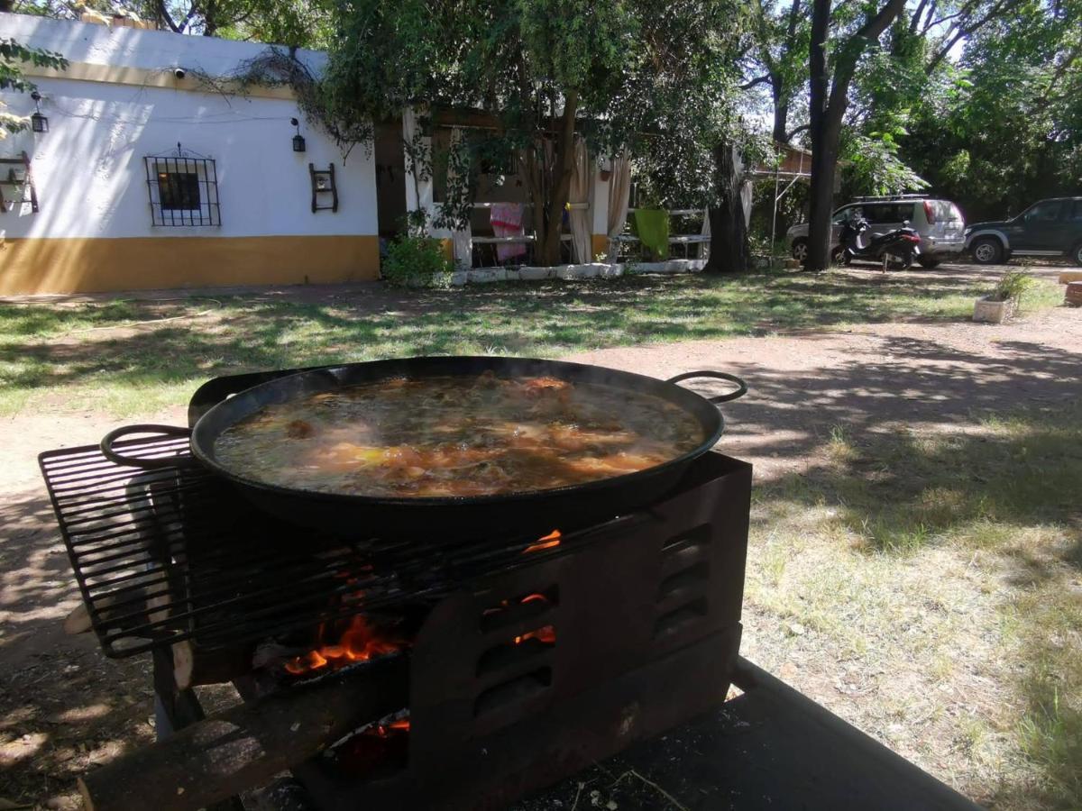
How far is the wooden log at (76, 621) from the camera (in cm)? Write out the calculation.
Opposite edges: (82, 602), (82, 634)
Actual span ≈ 6.5 cm
Span in the image = 634 - 602 = 32 px
Focal length ≈ 750 px
Distance from the camera = focal length × actual span / span in the image = 750 × 6.5 / 32 = 152.3 cm
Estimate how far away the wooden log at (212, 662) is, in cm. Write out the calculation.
Opposite edges: (173, 664), (251, 658)
Actual span ≈ 16.5 cm
Span in the image = √((251 - 173)² + (664 - 658)²) = 78 px
Distance from the camera = focal length × actual span / span in the image = 750 × 16.5 / 78 = 158.7 cm
